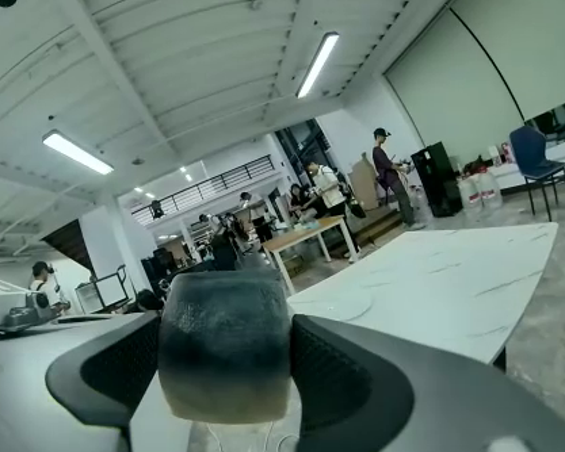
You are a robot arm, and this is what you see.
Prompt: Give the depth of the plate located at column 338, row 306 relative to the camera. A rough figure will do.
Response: About 0.7 m

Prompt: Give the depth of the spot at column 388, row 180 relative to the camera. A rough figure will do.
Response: About 3.3 m

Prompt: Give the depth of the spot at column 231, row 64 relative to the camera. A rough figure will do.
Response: About 2.0 m

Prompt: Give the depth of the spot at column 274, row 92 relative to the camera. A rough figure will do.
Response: About 3.0 m

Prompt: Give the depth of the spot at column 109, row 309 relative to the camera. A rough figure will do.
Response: About 2.2 m

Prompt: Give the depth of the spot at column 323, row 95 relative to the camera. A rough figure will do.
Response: About 3.2 m

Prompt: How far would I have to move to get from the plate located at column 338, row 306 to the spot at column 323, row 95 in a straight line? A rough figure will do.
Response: About 3.6 m

